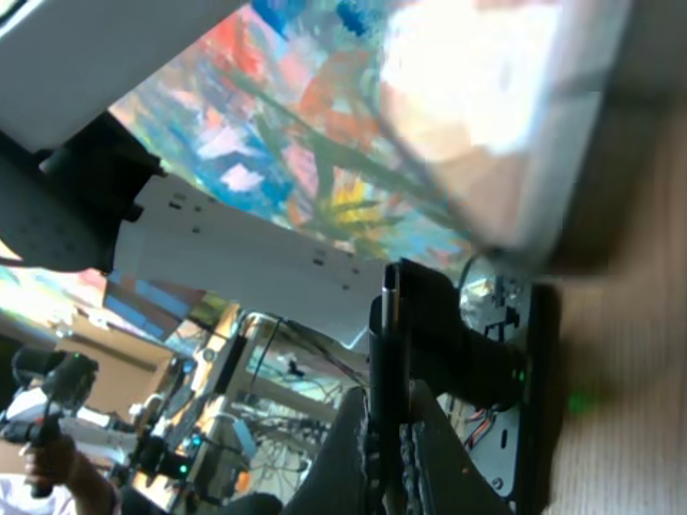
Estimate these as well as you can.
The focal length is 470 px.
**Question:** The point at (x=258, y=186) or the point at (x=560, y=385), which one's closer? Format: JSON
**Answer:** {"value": "point at (x=560, y=385)"}

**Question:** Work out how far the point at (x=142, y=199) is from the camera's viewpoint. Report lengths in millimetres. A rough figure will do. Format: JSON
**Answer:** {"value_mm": 308}

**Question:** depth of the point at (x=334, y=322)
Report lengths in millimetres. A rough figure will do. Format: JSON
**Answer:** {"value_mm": 345}

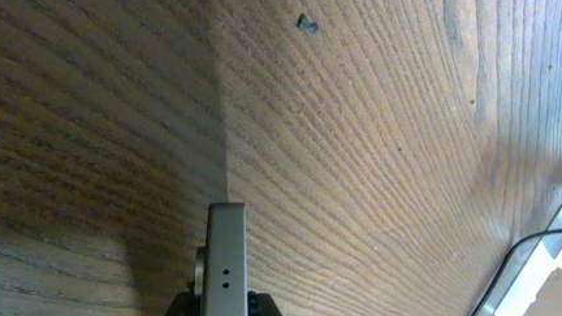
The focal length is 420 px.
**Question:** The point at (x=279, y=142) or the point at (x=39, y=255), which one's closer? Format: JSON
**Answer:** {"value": "point at (x=39, y=255)"}

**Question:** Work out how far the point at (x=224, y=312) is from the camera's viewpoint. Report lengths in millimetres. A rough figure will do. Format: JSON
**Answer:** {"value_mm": 73}

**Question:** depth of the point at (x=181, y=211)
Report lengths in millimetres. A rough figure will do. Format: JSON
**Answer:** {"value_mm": 107}

